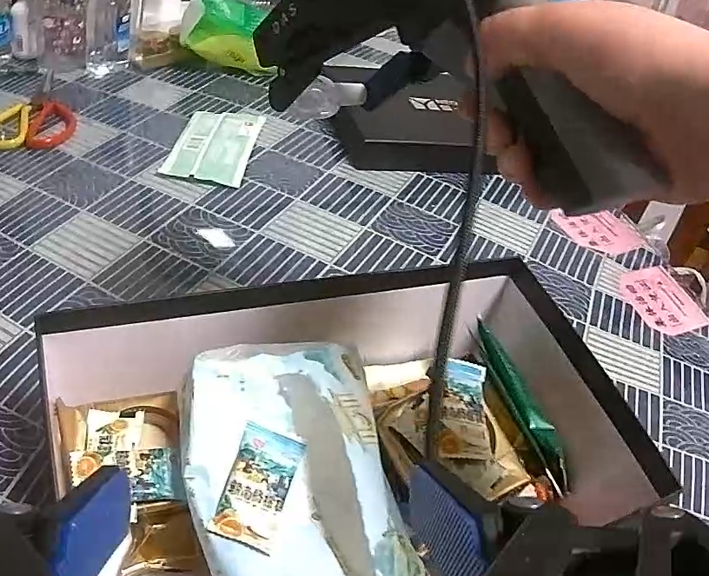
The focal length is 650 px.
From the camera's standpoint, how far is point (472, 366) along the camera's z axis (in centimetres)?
38.2

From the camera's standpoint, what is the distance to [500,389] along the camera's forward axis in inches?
15.60

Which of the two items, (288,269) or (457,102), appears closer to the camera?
(288,269)

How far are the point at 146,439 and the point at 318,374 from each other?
0.328 feet

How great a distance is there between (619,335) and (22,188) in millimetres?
606

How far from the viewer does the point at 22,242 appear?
20.60 inches

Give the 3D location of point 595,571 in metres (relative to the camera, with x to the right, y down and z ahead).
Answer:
(0.037, 0.041, 0.086)

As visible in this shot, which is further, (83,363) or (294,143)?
(294,143)

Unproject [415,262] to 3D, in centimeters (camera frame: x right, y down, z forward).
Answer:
(5.8, -2.4, 61.0)

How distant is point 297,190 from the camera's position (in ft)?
2.16

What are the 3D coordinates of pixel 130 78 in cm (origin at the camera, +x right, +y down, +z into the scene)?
(-29.0, -28.2, 79.3)

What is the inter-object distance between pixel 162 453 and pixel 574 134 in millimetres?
248

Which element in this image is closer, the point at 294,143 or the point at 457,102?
the point at 294,143

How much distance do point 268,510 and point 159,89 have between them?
646mm

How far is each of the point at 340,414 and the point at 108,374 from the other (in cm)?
14.1

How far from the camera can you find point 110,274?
0.52 metres

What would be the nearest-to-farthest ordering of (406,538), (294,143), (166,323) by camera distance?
(406,538), (166,323), (294,143)

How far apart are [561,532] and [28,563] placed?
77 mm

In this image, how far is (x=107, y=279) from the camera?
51.3 centimetres

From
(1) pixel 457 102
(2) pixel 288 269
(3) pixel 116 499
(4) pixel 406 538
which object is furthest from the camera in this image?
(1) pixel 457 102

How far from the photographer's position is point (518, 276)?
17.58 inches

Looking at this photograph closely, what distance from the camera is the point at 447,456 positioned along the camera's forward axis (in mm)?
332

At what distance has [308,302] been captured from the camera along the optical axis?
389 mm
